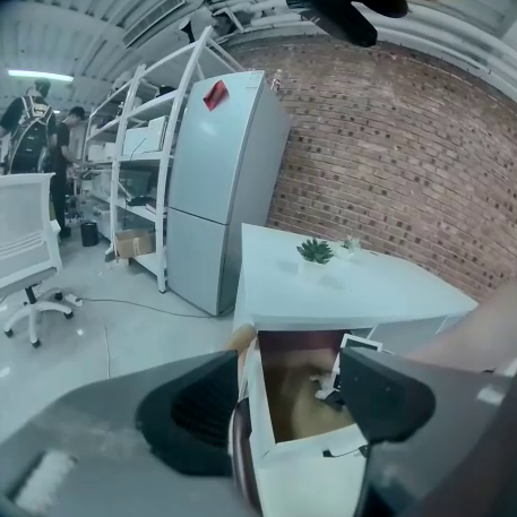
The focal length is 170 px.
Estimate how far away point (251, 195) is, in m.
1.00
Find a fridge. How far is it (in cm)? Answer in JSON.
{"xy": [217, 197], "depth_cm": 82.9}
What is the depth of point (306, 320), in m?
0.24
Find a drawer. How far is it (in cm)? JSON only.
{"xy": [296, 412], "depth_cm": 29.9}
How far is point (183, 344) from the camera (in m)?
0.85
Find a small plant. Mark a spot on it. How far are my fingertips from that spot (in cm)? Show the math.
Where the fingertips would meet: at (296, 341), depth ≈ 11.0 cm
Small plant: at (313, 251), depth ≈ 32.7 cm
Forward = object depth − fingertip depth = 32.7 − 11.0 = 21.7 cm
Right of the fingertips ≈ 4.9 cm
Down from the fingertips ≈ -7.7 cm
Total distance = √(forward² + right² + down²) = √(21.7² + 4.9² + (-7.7)²) = 23.5 cm
